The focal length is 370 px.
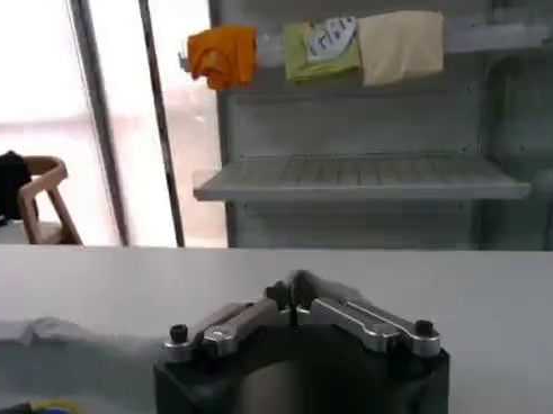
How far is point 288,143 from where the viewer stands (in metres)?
1.40

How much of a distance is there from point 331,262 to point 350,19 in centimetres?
69.0

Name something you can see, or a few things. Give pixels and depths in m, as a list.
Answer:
- shirt (18, 342): 0.363 m

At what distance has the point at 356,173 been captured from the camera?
1.13m

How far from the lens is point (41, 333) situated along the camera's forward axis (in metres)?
0.38

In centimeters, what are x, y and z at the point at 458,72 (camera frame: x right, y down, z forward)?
(59.9, -44.1, 121.8)

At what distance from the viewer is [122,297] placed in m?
0.43

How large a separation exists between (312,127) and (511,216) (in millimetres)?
703

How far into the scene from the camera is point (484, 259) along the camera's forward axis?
458mm

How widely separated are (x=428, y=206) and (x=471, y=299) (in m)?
1.02

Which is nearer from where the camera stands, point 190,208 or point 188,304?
point 188,304

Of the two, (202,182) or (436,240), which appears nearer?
(202,182)

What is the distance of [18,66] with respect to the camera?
1.80 m

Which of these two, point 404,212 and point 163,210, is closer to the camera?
point 404,212

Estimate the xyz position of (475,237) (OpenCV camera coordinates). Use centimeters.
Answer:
(71.0, 11.0, 131.3)

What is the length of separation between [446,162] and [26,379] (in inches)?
46.58

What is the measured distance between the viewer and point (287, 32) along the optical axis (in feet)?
3.10

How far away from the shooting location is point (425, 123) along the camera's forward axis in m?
1.28
